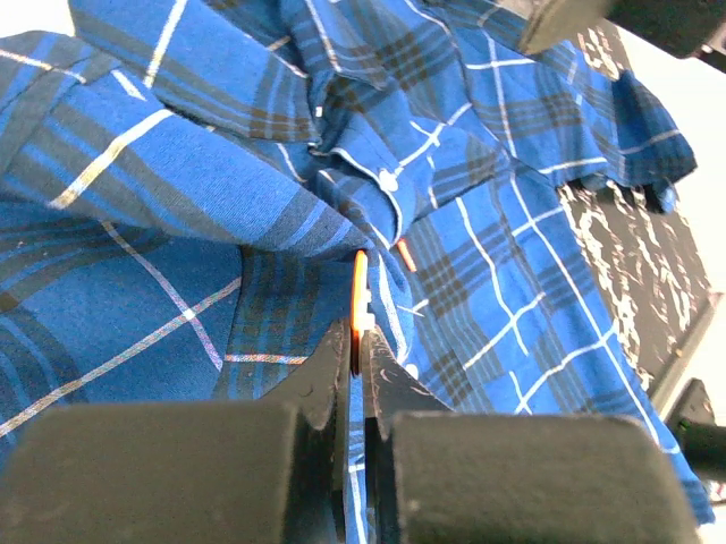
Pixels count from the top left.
Question: Range to the brooch at (x=359, y=297)?
[1] 9.2 cm
[2] 13.0 cm
[3] 6.5 cm
Answer: 2

Question: please estimate depth for the surface at (x=467, y=526)
[1] 2.9 cm
[2] 4.1 cm
Answer: 1

Question: Along the viewing direction, how far away is the surface at (x=430, y=60)?
[1] 35.4 cm
[2] 72.8 cm
Answer: 1

Question: Would you say the surface at (x=20, y=339) or the surface at (x=459, y=467) is farther from the camera?
[1] the surface at (x=20, y=339)
[2] the surface at (x=459, y=467)
Answer: 1

